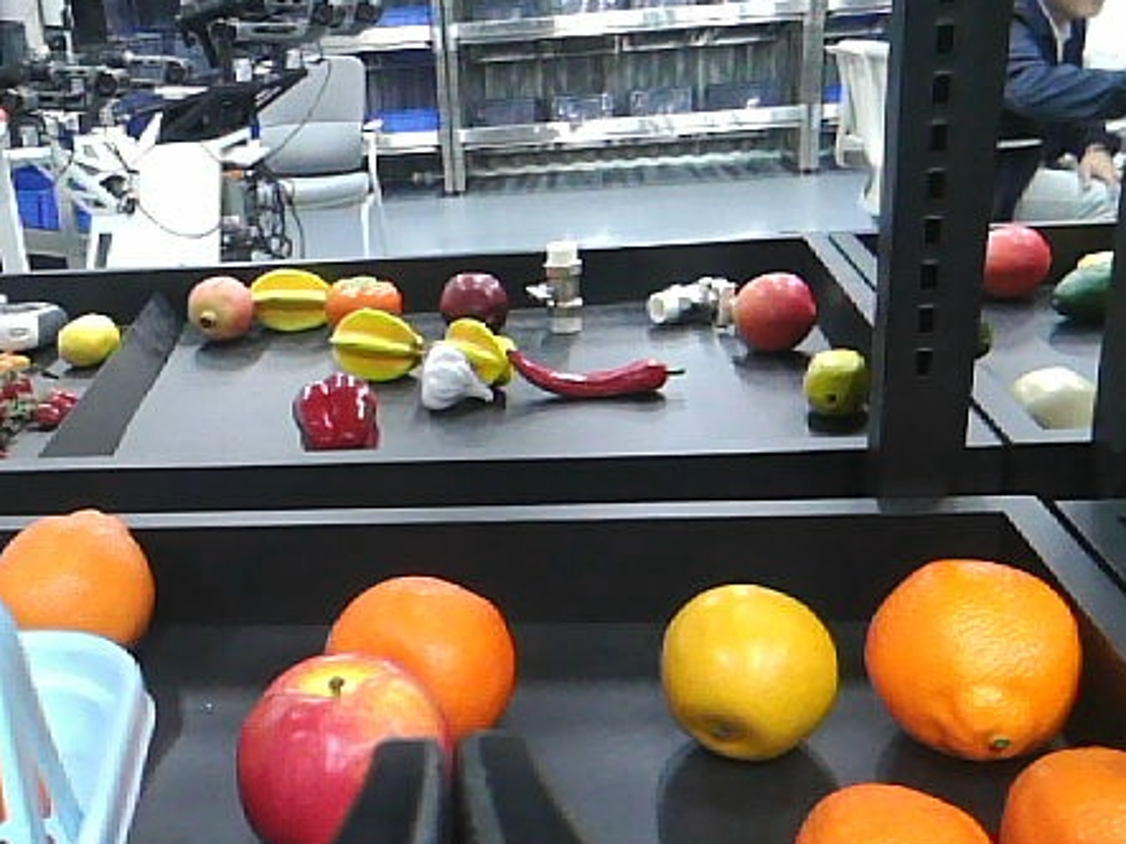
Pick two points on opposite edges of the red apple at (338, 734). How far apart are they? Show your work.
Actual span ≈ 9.1 cm
Opposite edges: (245, 812), (407, 677)
Span in pixels = √((407 − 245)² + (812 − 677)²) = 211 px
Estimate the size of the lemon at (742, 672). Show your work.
Actual span ≈ 8.3 cm
Opposite edges: (662, 672), (837, 672)
Span in pixels = 837 − 662 = 175 px
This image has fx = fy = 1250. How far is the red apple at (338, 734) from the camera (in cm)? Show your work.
Depth = focal length × actual span / span in pixels = 1250 × 9.1 / 211 = 53.9 cm
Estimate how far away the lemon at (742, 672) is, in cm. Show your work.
Depth = focal length × actual span / span in pixels = 1250 × 8.3 / 175 = 59.3 cm
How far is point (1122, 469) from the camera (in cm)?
75.9
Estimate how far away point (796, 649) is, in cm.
60.1
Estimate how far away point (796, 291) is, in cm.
127.0
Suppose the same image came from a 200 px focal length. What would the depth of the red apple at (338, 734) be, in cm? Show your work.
Depth = focal length × actual span / span in pixels = 200 × 9.1 / 211 = 8.6 cm
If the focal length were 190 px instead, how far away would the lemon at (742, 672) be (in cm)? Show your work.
Depth = focal length × actual span / span in pixels = 190 × 8.3 / 175 = 9.0 cm
